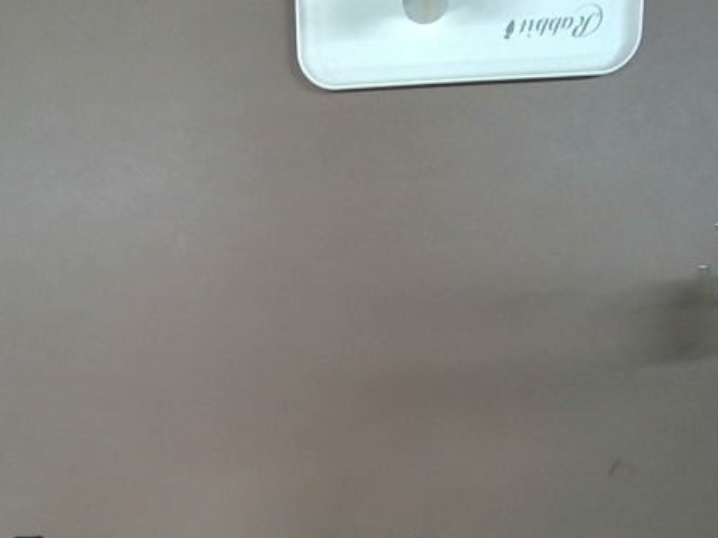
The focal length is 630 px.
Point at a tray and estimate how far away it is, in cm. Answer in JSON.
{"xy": [552, 53], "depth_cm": 56.6}
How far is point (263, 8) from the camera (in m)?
0.571
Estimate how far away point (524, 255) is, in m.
0.603
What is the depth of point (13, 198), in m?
0.613
